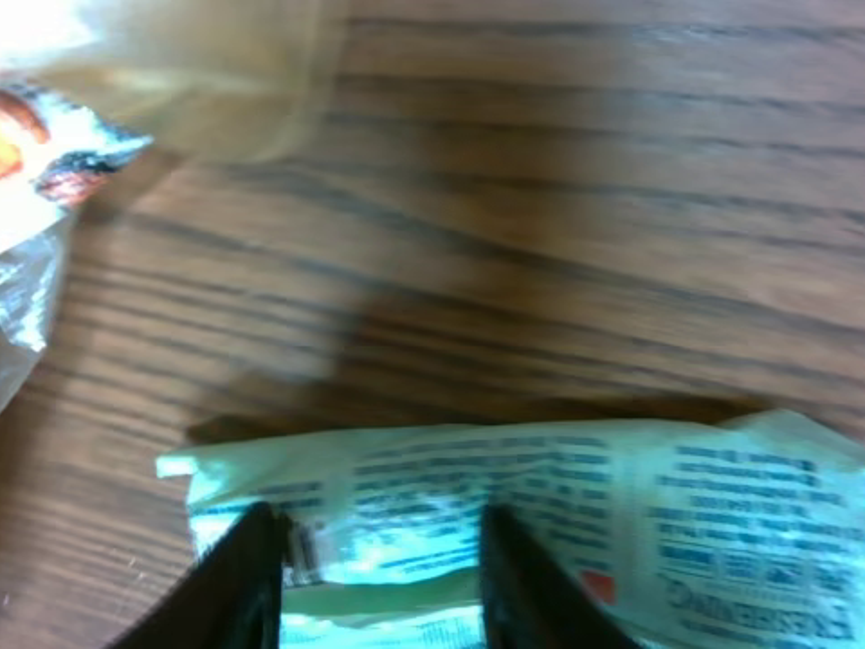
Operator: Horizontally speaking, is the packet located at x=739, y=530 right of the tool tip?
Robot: yes
